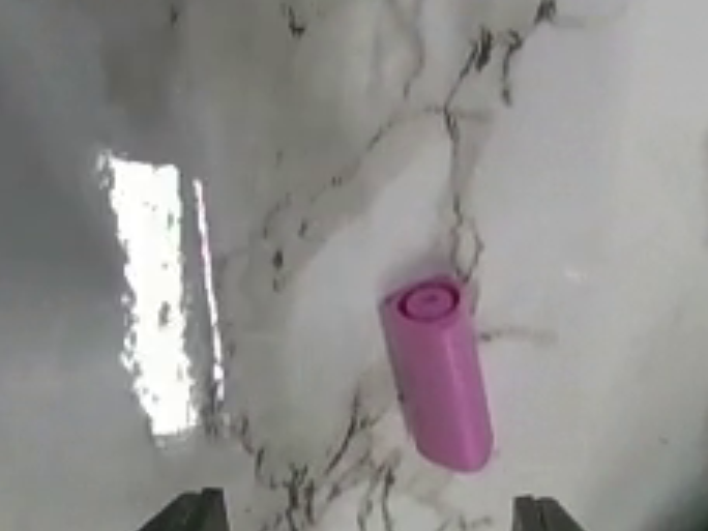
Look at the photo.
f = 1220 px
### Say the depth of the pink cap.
Its depth is about 17.7 cm.

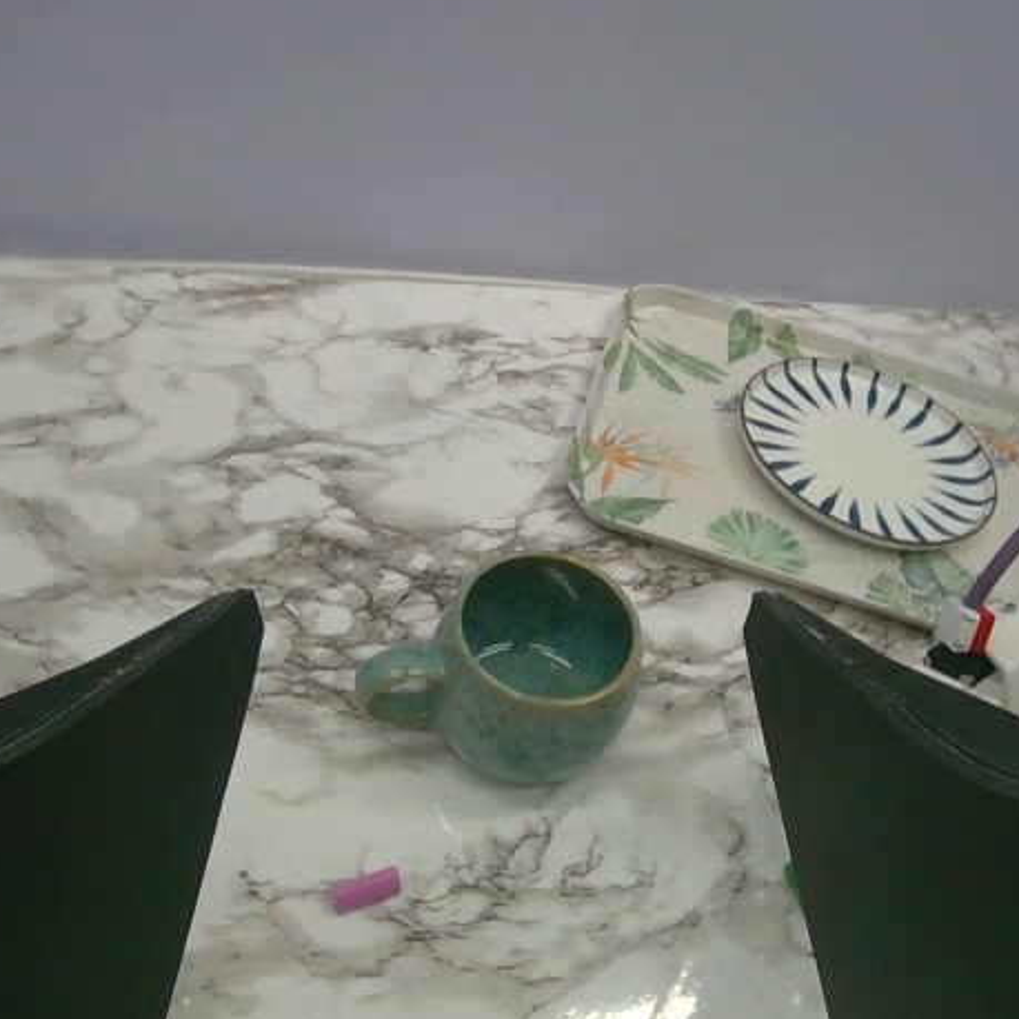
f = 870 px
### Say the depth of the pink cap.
Its depth is about 39.4 cm.

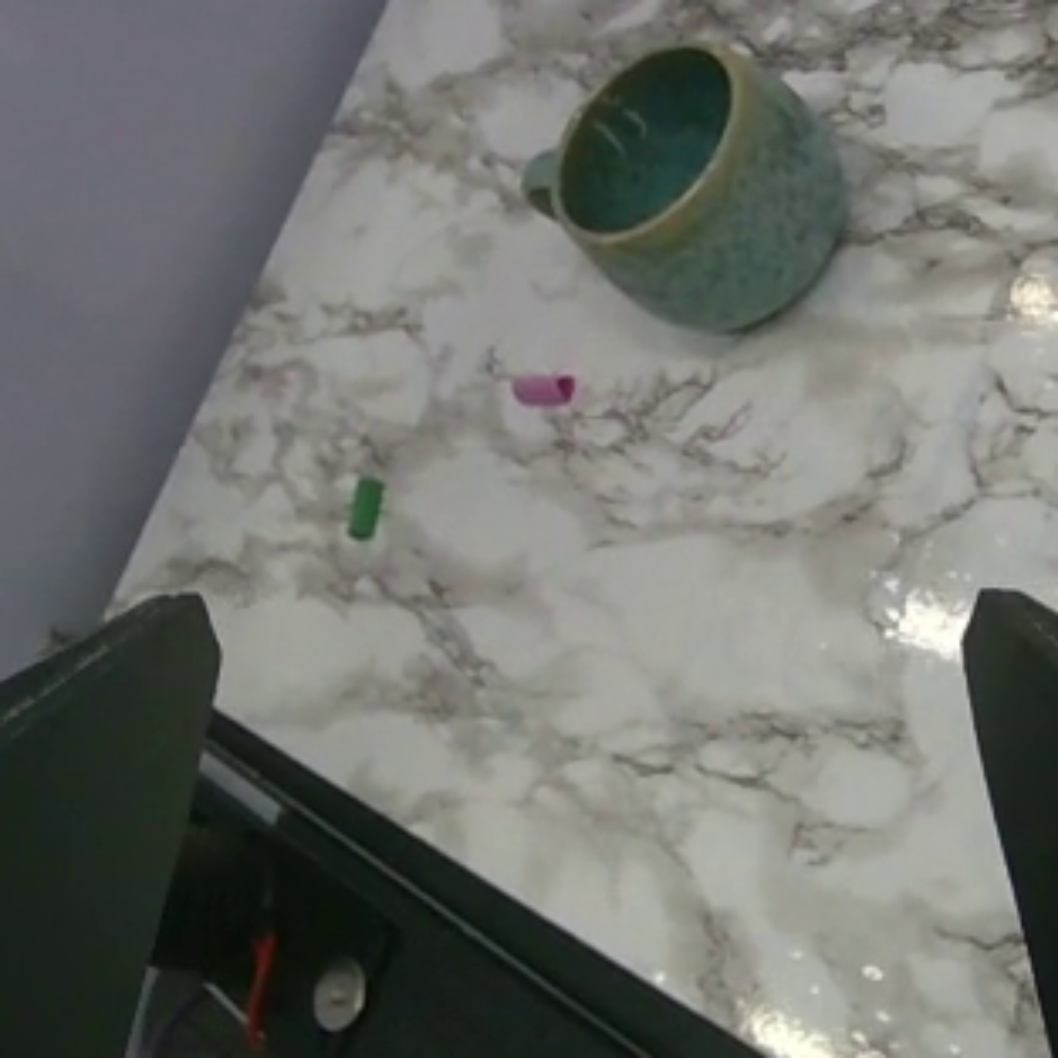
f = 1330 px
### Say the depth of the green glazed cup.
Its depth is about 49.1 cm.

